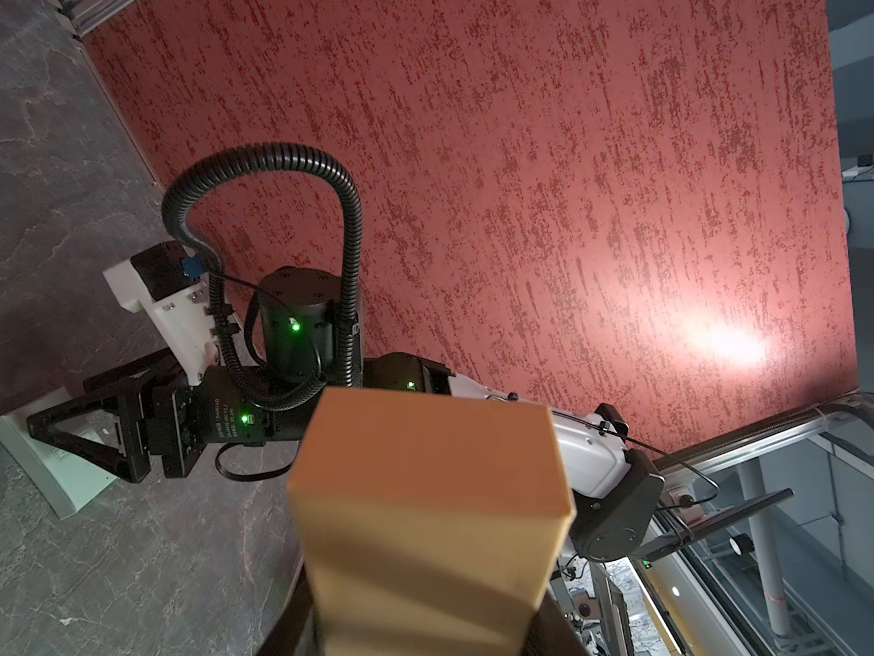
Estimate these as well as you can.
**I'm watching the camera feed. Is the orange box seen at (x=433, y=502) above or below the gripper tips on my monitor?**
Above.

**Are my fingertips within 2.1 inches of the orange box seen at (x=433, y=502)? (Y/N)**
Y.

